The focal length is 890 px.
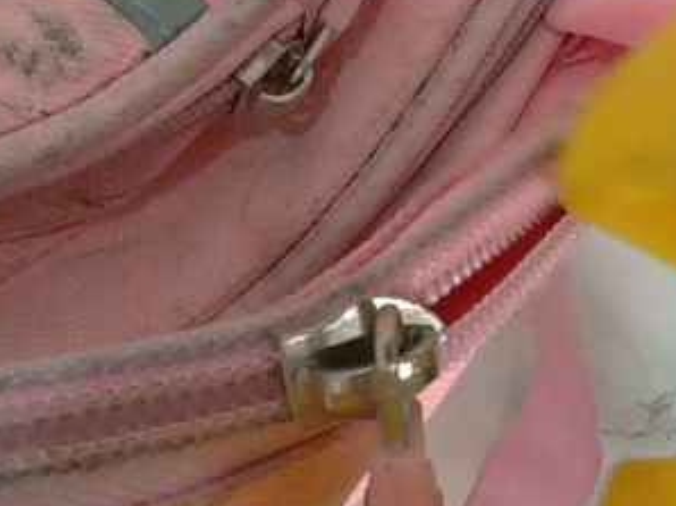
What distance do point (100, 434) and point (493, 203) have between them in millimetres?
53

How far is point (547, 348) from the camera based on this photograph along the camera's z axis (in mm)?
234

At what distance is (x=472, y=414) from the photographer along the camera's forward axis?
8.64 inches

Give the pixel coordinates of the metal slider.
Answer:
[357,355]

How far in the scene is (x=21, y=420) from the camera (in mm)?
91

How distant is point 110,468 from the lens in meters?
0.10

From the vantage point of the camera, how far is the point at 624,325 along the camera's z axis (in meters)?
0.25

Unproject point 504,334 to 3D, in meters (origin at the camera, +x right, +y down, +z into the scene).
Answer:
(0.044, 0.021, 0.229)

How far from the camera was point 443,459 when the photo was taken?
21.3 cm

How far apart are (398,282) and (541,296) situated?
14.0cm

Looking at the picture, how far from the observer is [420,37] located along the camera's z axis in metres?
0.14

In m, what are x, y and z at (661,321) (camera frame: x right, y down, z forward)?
(0.094, 0.020, 0.252)

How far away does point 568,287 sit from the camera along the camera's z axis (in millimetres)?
242

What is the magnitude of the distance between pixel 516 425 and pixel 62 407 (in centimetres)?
15.3
